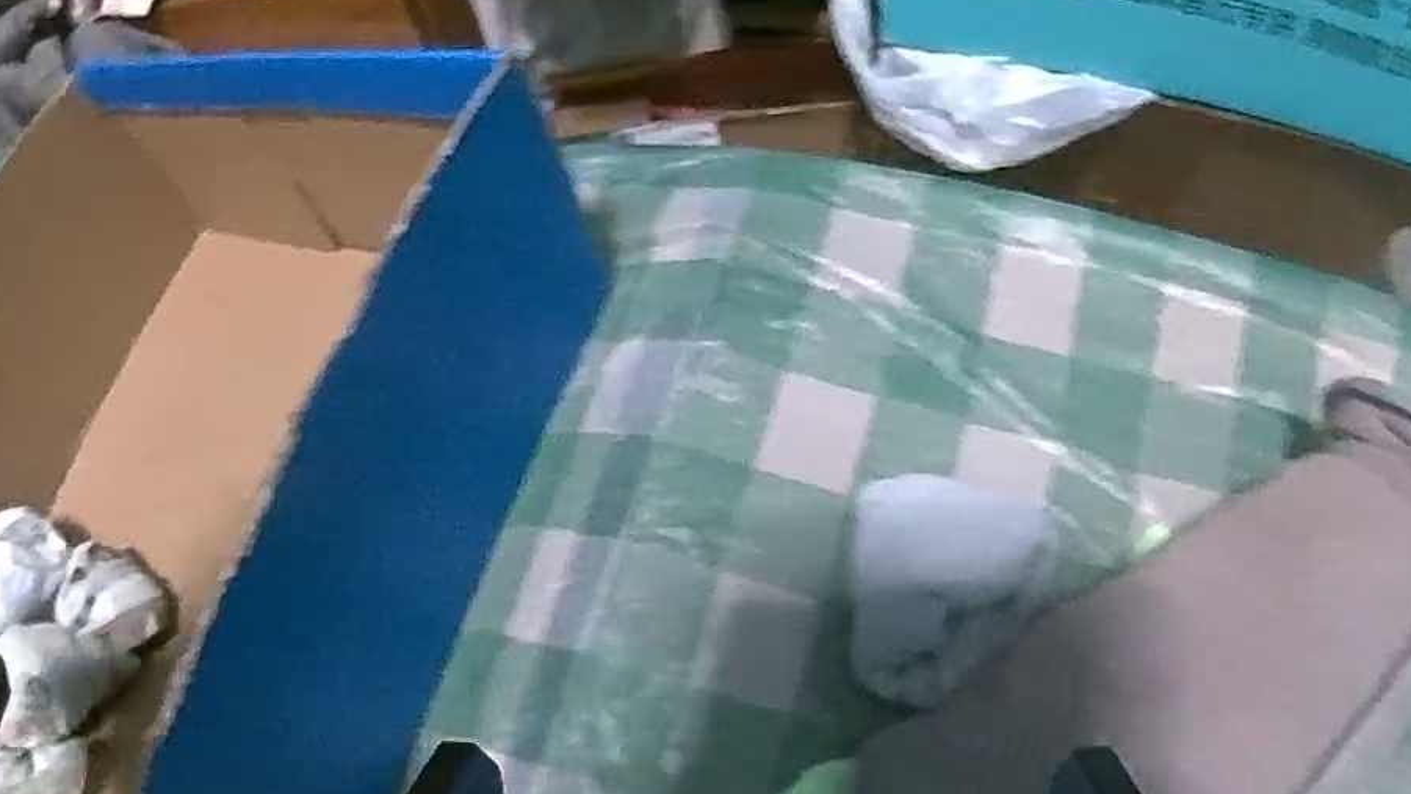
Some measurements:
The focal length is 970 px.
**Question:** To tow the rolled pale blue sock at (941, 580) farther from the long grey sock at (1209, 666), which way should the robot drag it, right or left?
**Answer:** left

**Question:** If the long grey sock at (1209, 666) and the rolled pale blue sock at (941, 580) were both pushed rightward across the camera's view, which of the long grey sock at (1209, 666) or the rolled pale blue sock at (941, 580) would be in the lead?
**Answer:** the long grey sock

**Question:** If the goal is to get the white plastic bag at (973, 94) farther from the photo's vertical midline, should I tap its right or left side?
**Answer:** left

